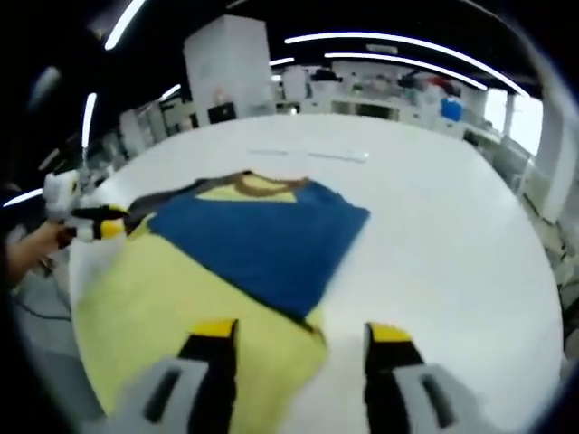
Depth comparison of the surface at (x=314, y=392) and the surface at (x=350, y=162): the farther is the surface at (x=350, y=162).
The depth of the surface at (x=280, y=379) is 4 inches.
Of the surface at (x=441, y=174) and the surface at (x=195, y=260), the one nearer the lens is the surface at (x=195, y=260).
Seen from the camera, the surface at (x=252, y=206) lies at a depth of 10 inches.
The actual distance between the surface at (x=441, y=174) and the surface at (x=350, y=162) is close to 7 inches.
